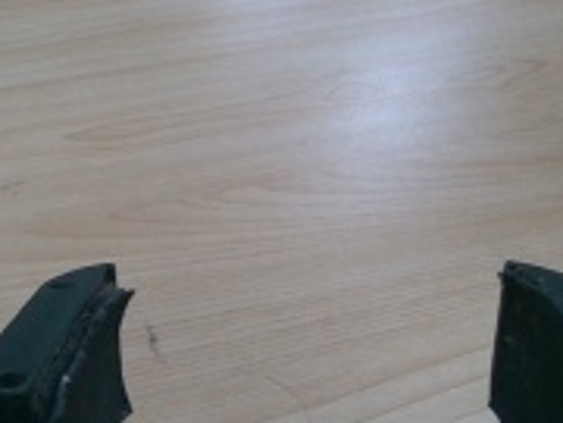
measured depth of the surface at (345, 330): 23.7 centimetres
deeper of the surface at (111, 10) and the surface at (555, 167): the surface at (111, 10)
the surface at (39, 305) distance from lens: 8.2 centimetres
the surface at (123, 7) camera range: 38.1 centimetres
the surface at (126, 346) z distance from camera: 22.2 centimetres
viewer distance to the surface at (107, 402): 8.6 centimetres
